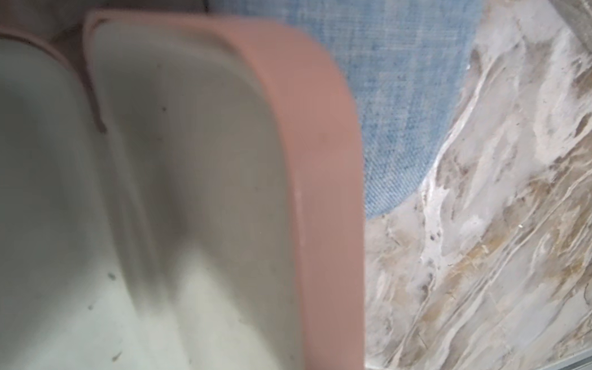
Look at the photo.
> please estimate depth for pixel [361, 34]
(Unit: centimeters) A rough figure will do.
About 8 cm.
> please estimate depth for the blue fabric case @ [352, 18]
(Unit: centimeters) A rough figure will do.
About 7 cm.
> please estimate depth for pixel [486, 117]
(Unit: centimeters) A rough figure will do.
About 13 cm.
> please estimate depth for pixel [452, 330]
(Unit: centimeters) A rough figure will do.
About 18 cm.
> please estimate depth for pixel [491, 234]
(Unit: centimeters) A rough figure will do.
About 16 cm.
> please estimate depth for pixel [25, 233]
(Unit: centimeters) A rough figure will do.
About 11 cm.
